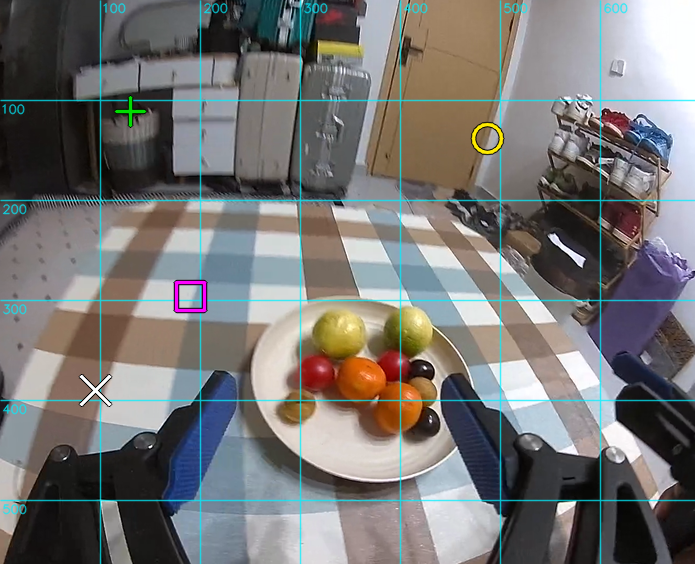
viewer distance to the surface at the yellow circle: 7.2 feet
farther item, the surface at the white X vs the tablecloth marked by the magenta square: the tablecloth marked by the magenta square
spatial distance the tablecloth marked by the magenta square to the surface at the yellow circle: 8.4 feet
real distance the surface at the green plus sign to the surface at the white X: 6.3 feet
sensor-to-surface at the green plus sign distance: 4.5 feet
